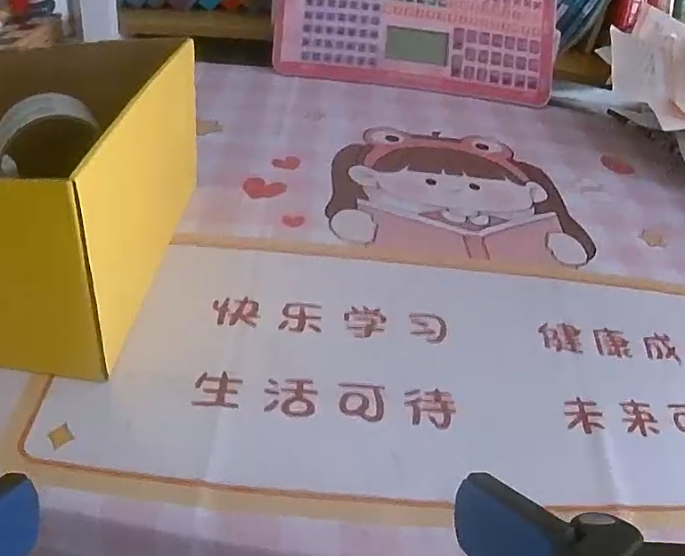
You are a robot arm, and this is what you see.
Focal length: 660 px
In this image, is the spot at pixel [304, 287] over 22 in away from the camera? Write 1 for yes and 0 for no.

0

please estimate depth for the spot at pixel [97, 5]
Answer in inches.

Approximately 27.8 in

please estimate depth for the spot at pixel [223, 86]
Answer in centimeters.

Approximately 67.6 cm

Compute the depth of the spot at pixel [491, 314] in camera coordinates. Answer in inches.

Approximately 16.1 in

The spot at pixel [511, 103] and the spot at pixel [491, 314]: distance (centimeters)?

Approximately 39.6 cm

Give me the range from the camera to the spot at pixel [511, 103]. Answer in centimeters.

Approximately 72.3 cm

